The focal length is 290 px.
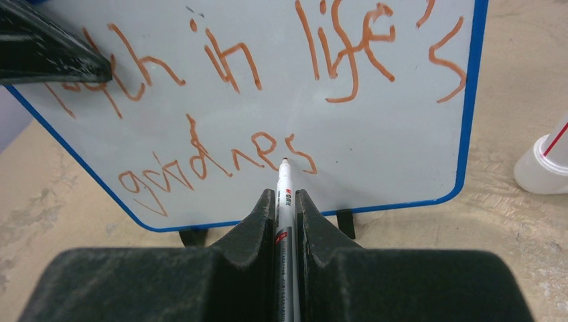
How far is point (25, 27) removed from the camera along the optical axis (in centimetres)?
14.3

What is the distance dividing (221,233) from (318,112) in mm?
177

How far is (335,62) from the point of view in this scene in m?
0.167

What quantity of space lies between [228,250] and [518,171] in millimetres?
242

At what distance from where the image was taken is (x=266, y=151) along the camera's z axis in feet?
0.709

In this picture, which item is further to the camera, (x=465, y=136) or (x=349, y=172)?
(x=349, y=172)

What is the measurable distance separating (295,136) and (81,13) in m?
0.144

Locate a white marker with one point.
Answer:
[284,184]

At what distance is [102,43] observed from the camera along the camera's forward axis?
172 millimetres

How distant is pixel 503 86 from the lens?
0.944 ft

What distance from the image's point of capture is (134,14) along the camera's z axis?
159 mm

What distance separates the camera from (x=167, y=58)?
0.174 m

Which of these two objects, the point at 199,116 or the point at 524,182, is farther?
the point at 524,182

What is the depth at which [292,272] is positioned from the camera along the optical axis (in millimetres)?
101

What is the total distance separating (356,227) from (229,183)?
120mm

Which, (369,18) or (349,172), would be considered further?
(349,172)

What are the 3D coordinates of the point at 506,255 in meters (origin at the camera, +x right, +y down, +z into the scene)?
(0.026, 0.011, 0.034)

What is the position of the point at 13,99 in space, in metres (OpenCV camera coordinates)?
(-0.491, -0.117, 0.511)
